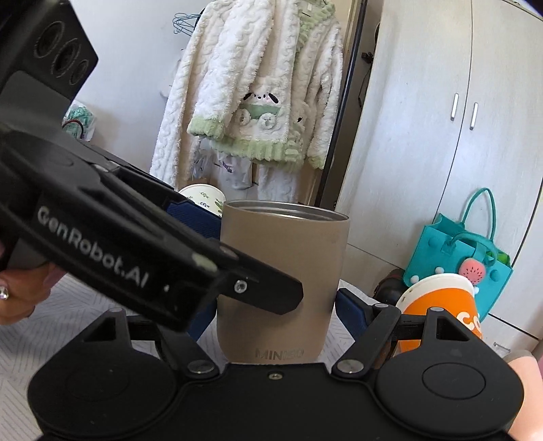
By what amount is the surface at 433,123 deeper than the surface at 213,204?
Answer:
34.8 centimeters
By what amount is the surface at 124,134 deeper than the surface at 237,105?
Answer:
48.4 centimeters
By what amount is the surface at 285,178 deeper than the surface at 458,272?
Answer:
44.4 centimeters
